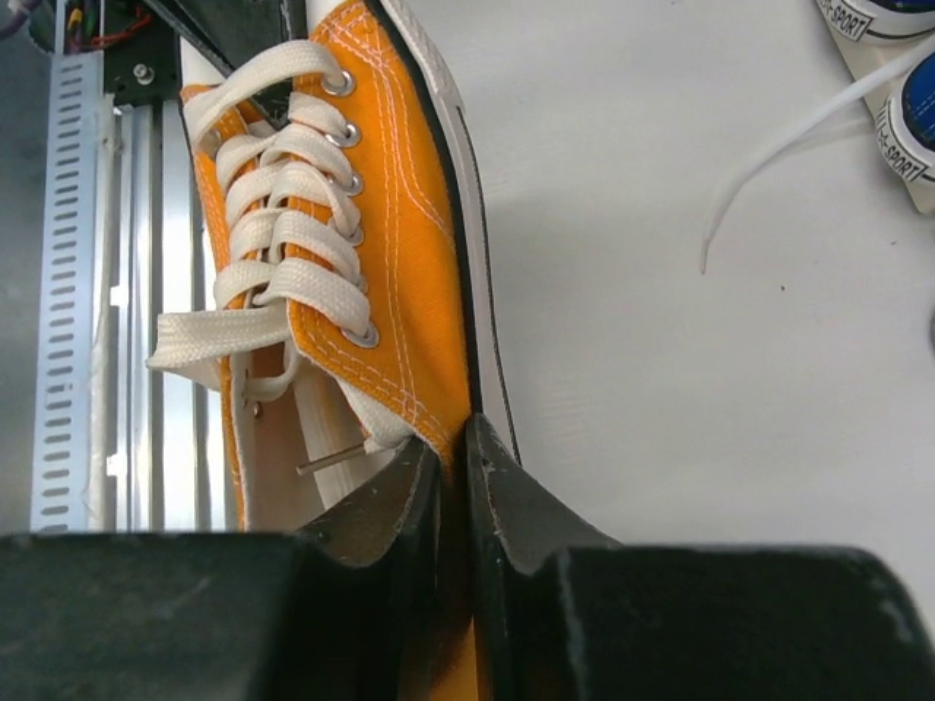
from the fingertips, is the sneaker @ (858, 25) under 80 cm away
Yep
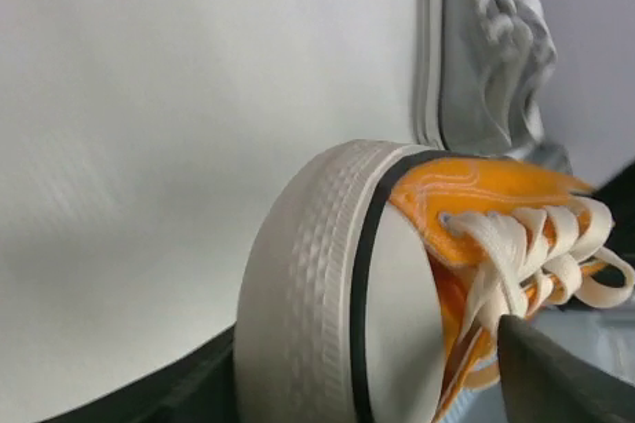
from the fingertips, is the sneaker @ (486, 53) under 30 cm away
Nope
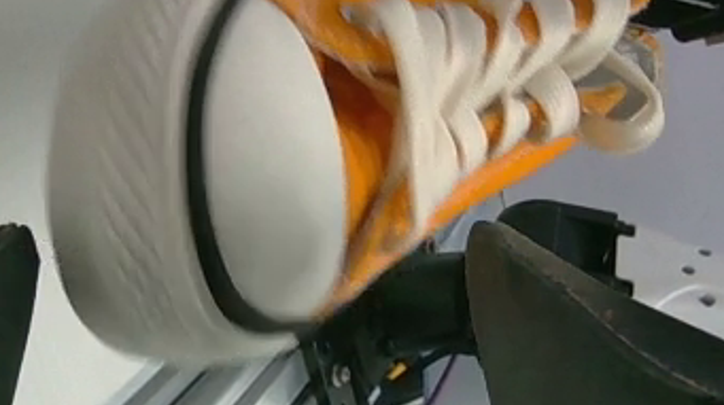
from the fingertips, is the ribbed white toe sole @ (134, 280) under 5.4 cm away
Yep
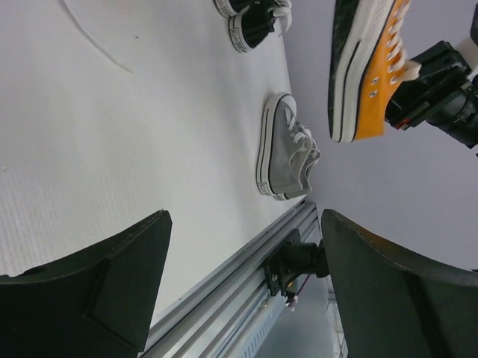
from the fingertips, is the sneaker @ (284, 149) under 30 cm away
Nope
